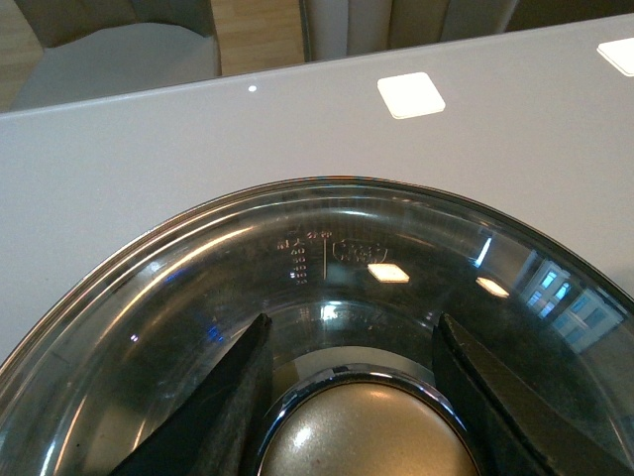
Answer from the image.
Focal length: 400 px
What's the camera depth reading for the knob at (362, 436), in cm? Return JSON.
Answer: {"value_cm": 7.6}
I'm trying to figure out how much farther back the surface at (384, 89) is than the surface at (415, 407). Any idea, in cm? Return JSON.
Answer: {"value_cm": 35.3}
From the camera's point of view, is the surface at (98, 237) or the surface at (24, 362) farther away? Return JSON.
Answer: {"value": "surface at (98, 237)"}
